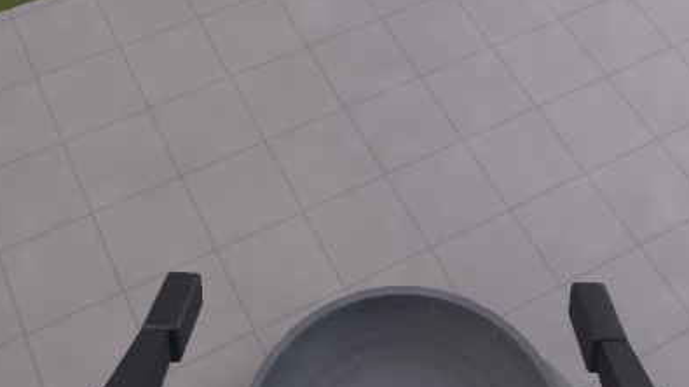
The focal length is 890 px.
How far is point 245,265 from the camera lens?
0.318m

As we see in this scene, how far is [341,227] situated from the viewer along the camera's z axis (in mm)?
325

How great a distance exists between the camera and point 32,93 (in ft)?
1.164

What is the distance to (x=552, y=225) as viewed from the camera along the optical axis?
32.4 centimetres

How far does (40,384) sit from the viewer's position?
0.979 feet

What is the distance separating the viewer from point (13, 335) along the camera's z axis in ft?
1.006

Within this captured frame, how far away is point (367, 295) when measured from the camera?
292 mm

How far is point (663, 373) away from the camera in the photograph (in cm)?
29.7

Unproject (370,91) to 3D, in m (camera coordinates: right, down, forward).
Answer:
(0.011, -0.041, 0.354)

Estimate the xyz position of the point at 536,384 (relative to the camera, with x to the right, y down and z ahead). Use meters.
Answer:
(0.061, 0.060, 0.280)

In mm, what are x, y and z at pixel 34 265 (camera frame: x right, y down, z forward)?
(-109, 25, 319)

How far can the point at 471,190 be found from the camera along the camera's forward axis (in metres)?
0.331
